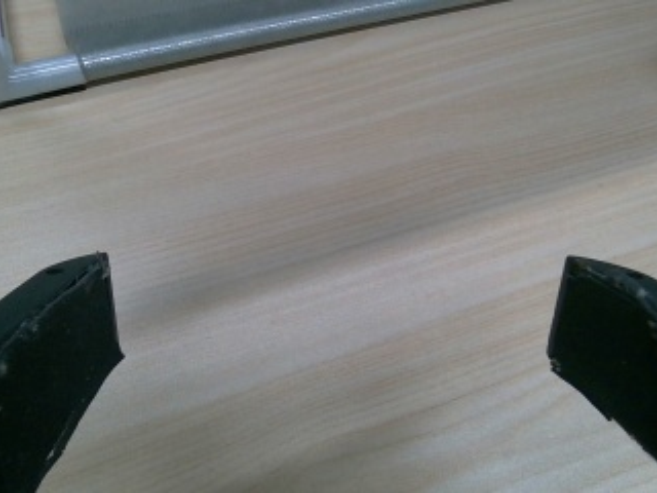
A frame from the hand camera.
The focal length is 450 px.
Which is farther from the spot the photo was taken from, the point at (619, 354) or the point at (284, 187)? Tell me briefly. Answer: Probably the point at (284, 187).
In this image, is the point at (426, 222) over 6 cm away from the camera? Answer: Yes.
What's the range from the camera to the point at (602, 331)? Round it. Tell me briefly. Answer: The point at (602, 331) sits about 8 cm away.
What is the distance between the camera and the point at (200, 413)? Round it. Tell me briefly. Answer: Looks like 12 cm.
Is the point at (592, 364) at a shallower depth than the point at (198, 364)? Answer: Yes.
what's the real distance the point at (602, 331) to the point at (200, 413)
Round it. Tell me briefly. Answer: Around 10 cm, point to point.
